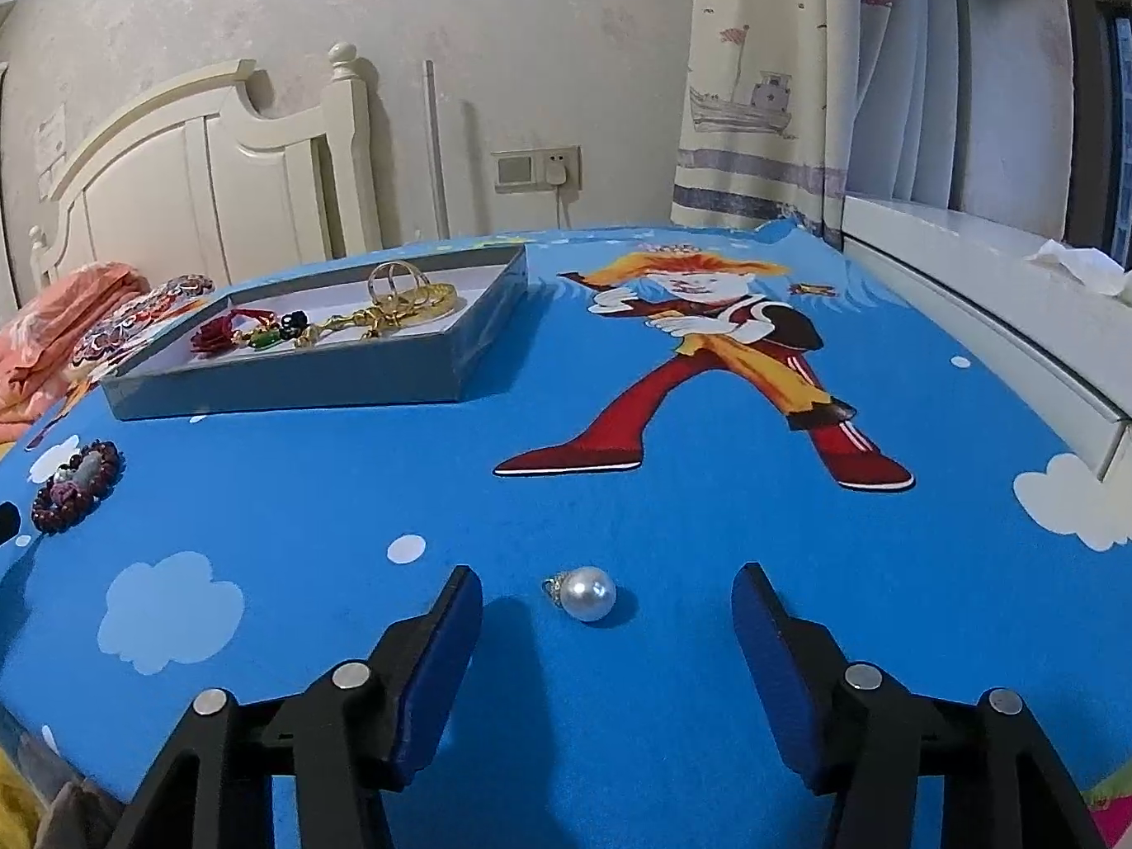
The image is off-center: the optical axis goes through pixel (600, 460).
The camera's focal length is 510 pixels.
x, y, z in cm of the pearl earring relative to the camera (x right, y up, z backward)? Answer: -0.4, -3.4, -11.9
